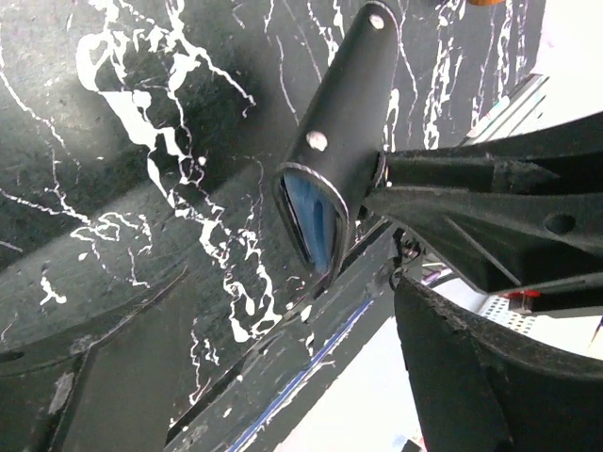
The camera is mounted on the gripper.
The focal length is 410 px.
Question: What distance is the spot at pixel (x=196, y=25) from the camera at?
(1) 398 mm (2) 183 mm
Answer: (2)

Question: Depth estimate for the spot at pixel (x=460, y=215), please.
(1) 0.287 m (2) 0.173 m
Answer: (2)

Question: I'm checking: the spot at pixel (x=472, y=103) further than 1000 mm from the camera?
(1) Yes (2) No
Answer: (2)

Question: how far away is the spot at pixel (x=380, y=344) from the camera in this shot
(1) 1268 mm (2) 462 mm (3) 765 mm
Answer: (2)

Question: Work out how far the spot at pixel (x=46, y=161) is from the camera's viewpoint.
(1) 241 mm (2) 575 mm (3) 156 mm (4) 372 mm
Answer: (3)

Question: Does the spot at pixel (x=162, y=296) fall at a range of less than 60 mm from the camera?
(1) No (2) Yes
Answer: (1)

